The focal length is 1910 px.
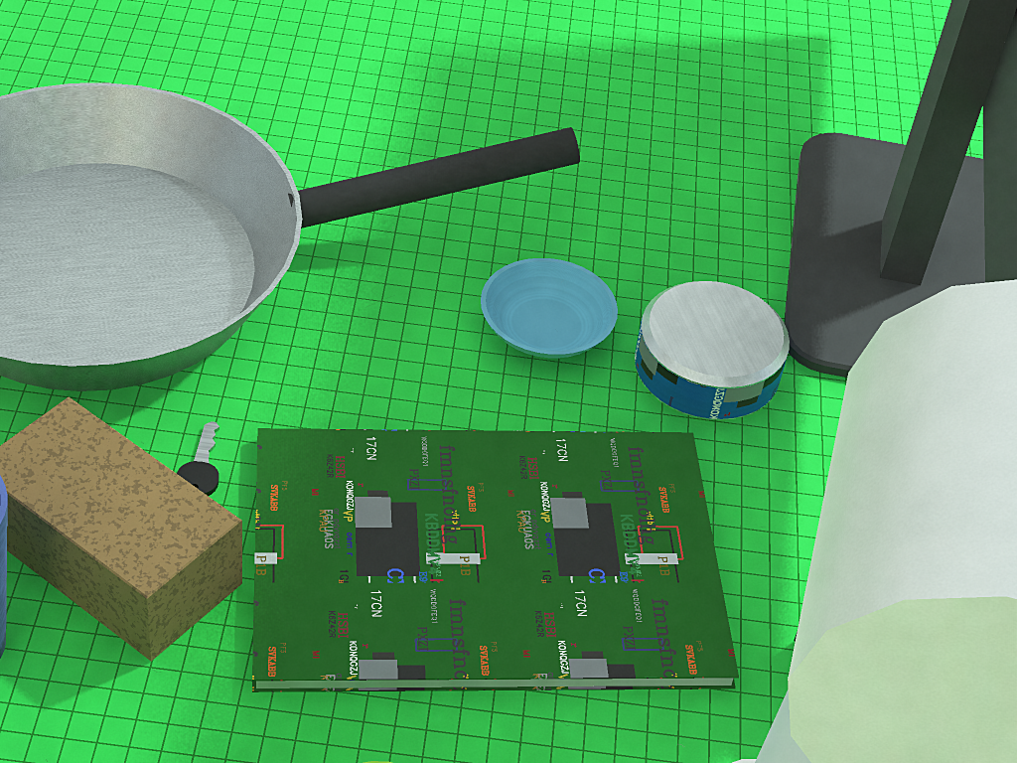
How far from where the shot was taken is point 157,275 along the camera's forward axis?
1.115m

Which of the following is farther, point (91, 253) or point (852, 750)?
point (91, 253)

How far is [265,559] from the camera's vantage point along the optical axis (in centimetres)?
97.1

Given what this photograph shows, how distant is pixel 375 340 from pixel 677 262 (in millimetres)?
200

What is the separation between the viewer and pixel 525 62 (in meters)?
1.297

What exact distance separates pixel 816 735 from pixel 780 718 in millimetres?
88

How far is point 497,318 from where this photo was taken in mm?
1111

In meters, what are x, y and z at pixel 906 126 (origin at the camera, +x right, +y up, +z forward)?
(0.268, 0.171, 1.288)

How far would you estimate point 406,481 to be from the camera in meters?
1.016

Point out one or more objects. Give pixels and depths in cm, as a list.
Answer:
- book [485, 562]: 98.3 cm
- box [116, 529]: 92.3 cm

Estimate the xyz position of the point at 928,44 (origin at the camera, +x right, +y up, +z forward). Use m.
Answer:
(0.297, 0.239, 1.357)

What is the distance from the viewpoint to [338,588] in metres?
0.963

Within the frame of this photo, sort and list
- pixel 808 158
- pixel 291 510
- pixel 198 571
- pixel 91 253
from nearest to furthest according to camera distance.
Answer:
pixel 198 571
pixel 291 510
pixel 91 253
pixel 808 158

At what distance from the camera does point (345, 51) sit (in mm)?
1286

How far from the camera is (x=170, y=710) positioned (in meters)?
0.916

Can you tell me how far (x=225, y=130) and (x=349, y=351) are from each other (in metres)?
0.169

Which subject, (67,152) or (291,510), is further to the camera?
(67,152)
